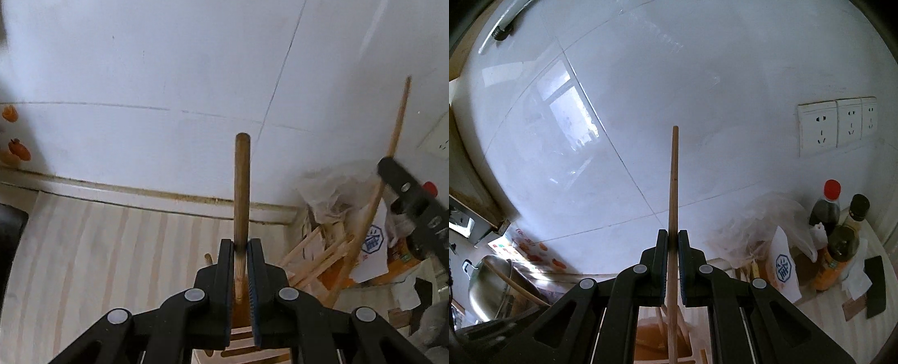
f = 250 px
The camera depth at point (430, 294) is 40.7 cm.
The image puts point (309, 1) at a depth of 17.7 cm.
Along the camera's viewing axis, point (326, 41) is 20.9 cm out.
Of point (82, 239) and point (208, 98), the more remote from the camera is point (82, 239).
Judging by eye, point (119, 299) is 35.4 cm from the camera.
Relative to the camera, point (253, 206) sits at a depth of 45.7 cm.
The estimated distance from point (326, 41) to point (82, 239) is 48.6 cm.
